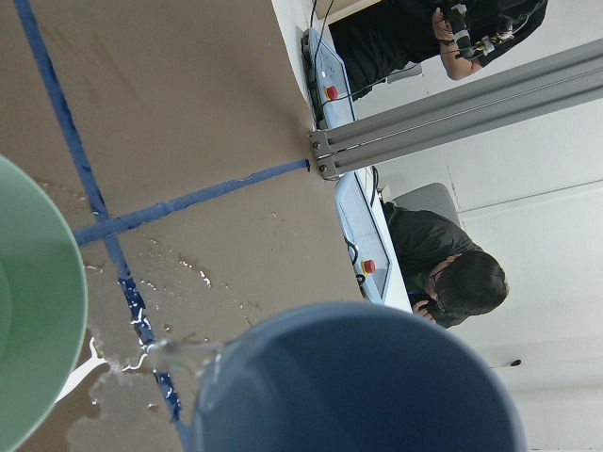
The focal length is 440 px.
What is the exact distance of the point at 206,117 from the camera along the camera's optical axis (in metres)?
0.386

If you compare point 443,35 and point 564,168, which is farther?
point 564,168

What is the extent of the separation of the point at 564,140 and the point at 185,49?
2297 millimetres

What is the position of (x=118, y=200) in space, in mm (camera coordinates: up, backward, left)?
(15, -274, 116)

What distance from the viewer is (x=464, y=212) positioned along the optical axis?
241.5cm

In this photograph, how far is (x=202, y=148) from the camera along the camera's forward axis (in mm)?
369

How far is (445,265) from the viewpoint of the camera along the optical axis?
145.7 cm

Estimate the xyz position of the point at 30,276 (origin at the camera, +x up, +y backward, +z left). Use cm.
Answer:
(-2.3, -19.0, 11.9)

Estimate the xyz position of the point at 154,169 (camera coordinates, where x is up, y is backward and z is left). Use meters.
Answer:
(0.040, -0.310, 0.106)

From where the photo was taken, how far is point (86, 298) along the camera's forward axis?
7.33 inches

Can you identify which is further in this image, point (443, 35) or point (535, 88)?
point (443, 35)

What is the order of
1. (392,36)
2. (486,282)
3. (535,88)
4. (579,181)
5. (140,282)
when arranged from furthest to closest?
(579,181), (392,36), (486,282), (535,88), (140,282)

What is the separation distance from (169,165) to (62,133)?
0.281 ft

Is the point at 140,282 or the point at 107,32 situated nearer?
the point at 140,282

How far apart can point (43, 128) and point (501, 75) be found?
46.2 cm

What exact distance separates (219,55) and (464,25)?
1.084m

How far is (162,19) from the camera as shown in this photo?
359 millimetres

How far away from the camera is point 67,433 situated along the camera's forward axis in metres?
0.211

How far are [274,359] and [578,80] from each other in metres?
0.465

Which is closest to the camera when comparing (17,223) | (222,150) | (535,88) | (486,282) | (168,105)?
(17,223)

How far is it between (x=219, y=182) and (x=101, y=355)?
7.19 inches

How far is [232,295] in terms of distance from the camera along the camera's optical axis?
36.1cm

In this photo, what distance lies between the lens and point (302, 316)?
18.5cm
